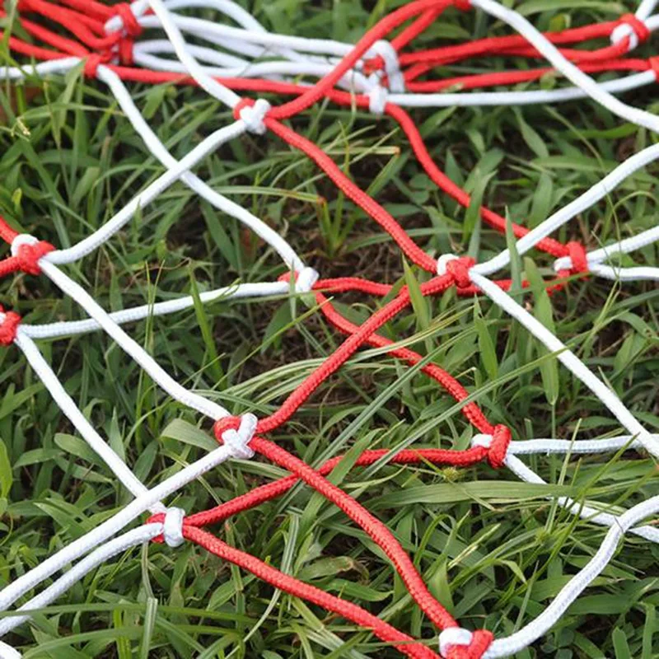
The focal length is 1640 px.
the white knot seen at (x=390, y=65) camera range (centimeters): 74
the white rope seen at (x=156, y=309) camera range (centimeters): 68
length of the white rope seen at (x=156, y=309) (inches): 4
